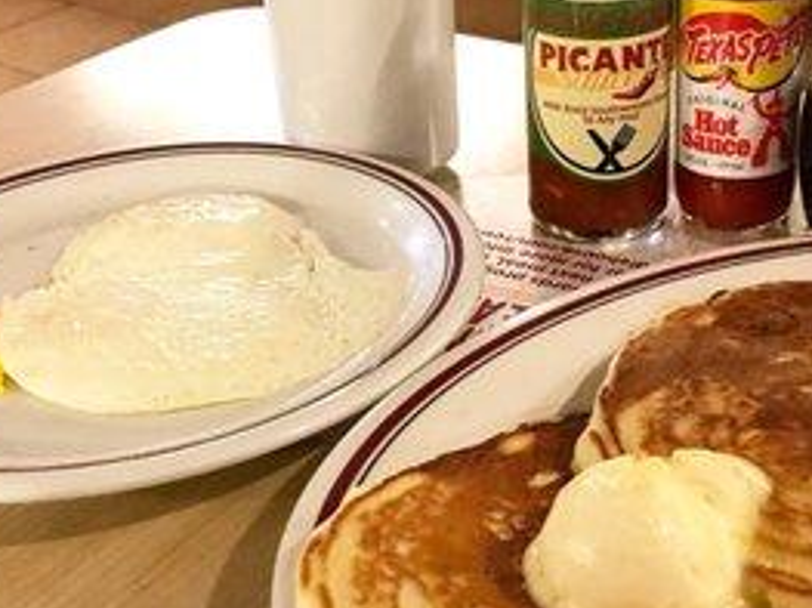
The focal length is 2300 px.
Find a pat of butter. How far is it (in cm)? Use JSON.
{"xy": [652, 553], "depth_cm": 49.7}
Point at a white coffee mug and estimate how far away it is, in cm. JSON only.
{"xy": [365, 32], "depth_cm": 74.3}
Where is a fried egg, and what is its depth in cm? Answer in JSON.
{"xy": [180, 310], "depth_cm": 64.0}
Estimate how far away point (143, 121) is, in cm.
82.5
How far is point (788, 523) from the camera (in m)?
0.51
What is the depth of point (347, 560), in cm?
51.8
